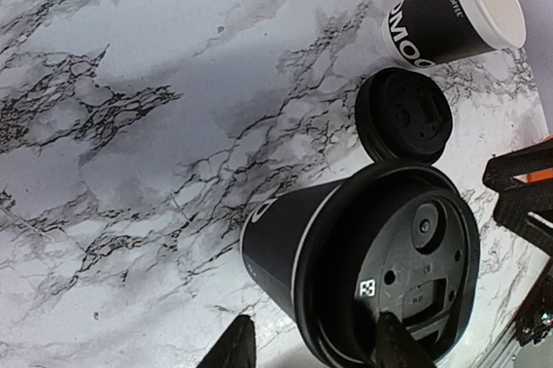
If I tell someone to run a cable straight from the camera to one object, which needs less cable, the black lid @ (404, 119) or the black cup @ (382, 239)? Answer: The black cup.
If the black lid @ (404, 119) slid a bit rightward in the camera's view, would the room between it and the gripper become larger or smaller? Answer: Larger.
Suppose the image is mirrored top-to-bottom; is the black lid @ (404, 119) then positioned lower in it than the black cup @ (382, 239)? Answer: Yes.
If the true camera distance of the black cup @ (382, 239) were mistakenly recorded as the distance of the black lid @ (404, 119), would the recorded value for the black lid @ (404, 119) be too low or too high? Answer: Too low.
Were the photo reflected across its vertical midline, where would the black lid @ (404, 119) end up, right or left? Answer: Left.
